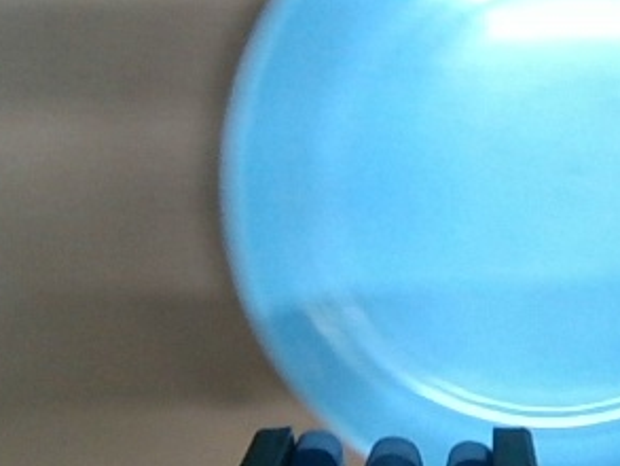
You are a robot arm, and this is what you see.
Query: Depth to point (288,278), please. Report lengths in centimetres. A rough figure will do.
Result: 23 centimetres
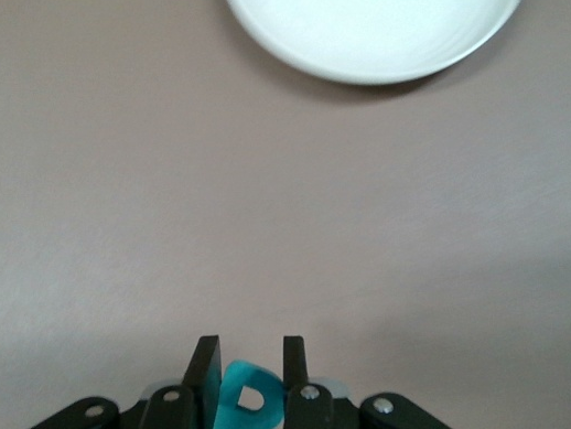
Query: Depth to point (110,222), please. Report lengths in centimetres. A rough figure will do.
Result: 28 centimetres
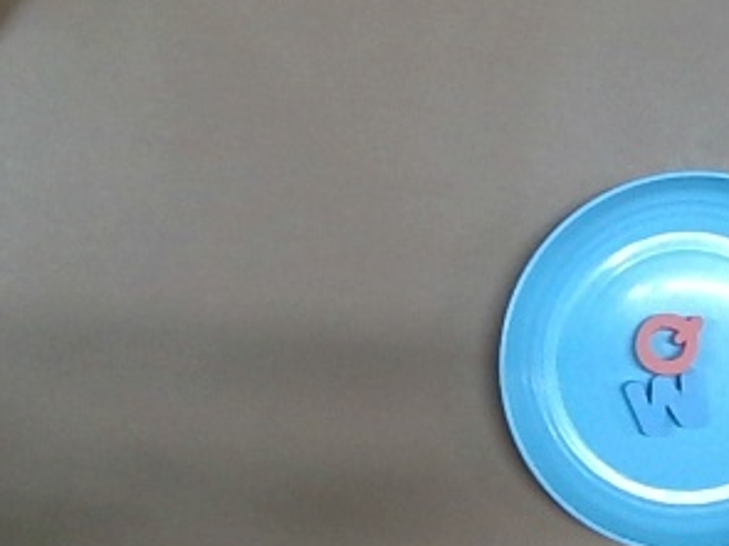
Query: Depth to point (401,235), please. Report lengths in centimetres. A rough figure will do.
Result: 52 centimetres
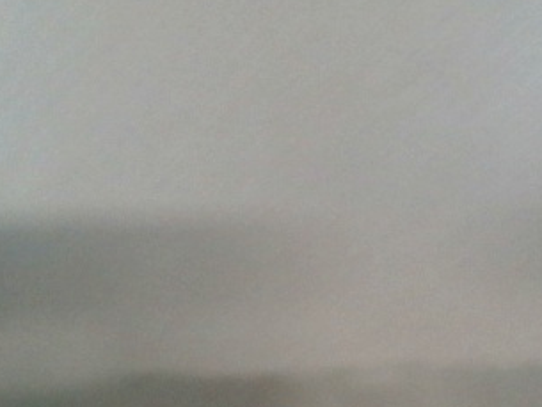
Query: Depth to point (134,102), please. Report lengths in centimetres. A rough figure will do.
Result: 23 centimetres
